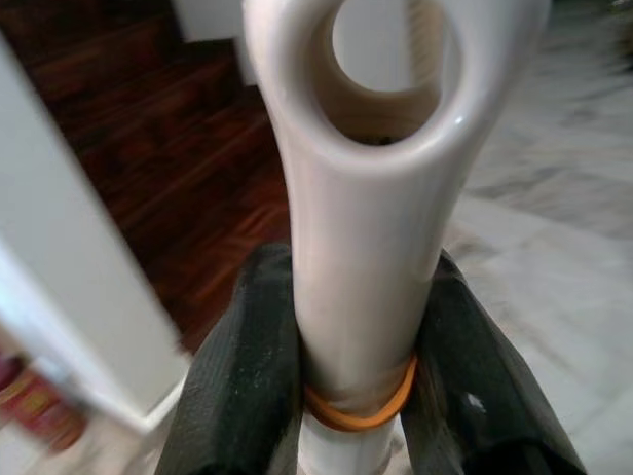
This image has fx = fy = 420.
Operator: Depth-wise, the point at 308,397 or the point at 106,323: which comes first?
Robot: point at 308,397
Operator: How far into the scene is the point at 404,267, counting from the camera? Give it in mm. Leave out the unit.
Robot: 56
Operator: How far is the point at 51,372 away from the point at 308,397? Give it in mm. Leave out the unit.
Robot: 1039
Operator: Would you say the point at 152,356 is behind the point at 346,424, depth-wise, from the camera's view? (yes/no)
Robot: Yes
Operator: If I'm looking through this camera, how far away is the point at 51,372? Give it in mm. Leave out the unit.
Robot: 899
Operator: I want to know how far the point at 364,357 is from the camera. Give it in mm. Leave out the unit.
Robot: 64
